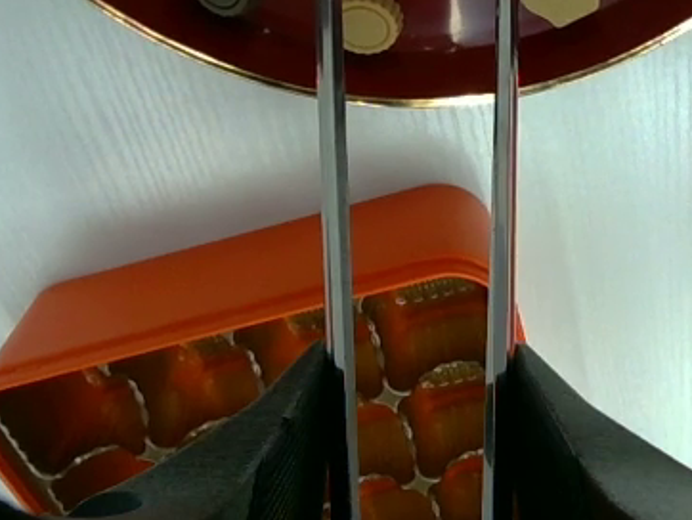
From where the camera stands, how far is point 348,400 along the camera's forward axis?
5.39 inches

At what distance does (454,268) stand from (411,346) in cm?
5.5

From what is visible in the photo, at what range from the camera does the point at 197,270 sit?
0.268 meters

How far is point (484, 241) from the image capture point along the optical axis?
9.38 inches

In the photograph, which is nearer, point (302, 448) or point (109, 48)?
point (302, 448)

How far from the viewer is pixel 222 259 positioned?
0.889 feet

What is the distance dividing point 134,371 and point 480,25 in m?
0.166

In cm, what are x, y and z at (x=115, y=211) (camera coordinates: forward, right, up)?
(28.1, -8.2, 1.7)

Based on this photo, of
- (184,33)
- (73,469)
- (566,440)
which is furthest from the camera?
(73,469)

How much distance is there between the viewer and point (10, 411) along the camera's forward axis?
268 millimetres

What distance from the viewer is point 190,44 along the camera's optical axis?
0.223 meters

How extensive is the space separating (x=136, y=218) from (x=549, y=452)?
0.218m

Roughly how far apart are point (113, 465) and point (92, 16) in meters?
0.158

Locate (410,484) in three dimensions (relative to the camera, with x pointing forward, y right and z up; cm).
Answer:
(27.5, 2.4, -8.3)

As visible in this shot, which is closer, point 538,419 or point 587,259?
point 538,419

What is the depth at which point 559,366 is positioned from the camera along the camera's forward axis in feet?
1.018

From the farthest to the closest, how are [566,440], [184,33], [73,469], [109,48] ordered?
[73,469], [109,48], [184,33], [566,440]

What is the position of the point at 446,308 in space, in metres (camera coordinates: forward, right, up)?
(0.277, 0.038, -0.018)

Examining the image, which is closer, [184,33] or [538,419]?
[538,419]

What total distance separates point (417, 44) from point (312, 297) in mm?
87

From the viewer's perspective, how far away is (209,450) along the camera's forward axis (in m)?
0.094

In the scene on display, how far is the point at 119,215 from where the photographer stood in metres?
0.281

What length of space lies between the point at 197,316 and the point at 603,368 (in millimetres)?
173
